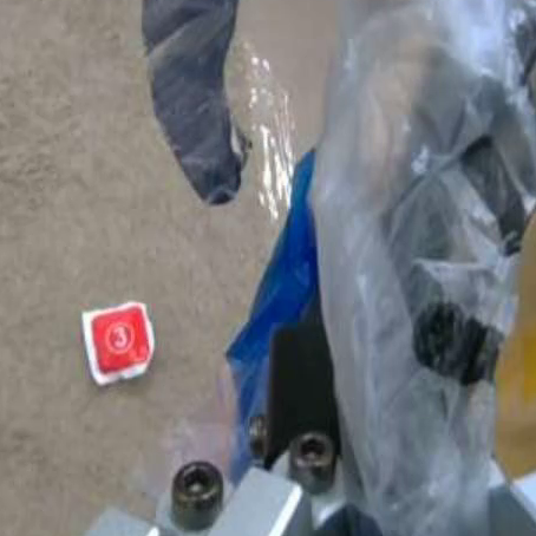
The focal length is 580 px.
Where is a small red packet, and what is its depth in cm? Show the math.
Position in the image: (118, 332)
Endpoints: (86, 350), (153, 334)
Size in the image = sqrt((153 - 86)**2 + (350 - 334)**2) = 69 px
Physical size ~ 4.9 cm
Depth = focal length * physical size / size in the image = 580 * 4.9 / 69 = 41.2 cm
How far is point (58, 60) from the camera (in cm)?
49.6
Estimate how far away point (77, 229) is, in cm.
45.3
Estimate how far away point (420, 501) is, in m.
0.084
